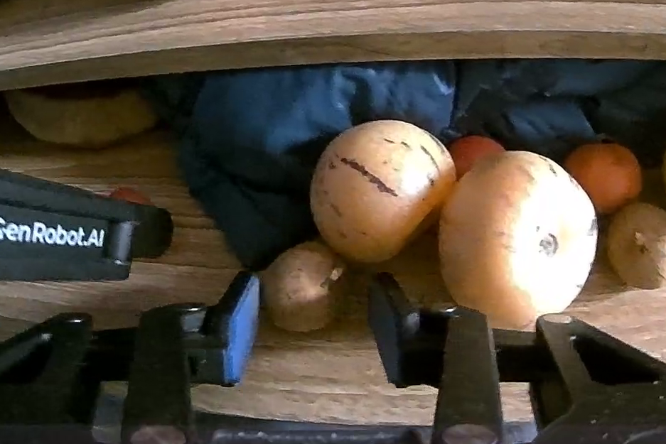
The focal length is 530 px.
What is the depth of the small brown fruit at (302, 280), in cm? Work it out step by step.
True span ≈ 2.7 cm
Edges: (292, 248), (319, 330)
Span in pixels = √((319 - 292)² + (330 - 248)²) = 86 px
Depth = focal length × true span / span in pixels = 530 × 2.7 / 86 = 16.6 cm
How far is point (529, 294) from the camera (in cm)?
12.8
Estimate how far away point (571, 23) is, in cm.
14.0
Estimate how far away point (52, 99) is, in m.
0.223
